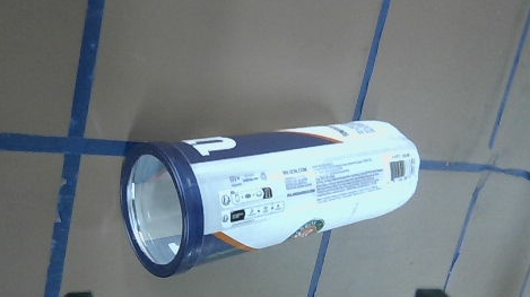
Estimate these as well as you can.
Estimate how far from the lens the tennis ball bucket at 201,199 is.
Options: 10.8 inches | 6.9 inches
10.8 inches
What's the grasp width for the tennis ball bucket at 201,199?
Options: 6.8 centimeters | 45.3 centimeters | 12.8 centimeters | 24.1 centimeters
6.8 centimeters
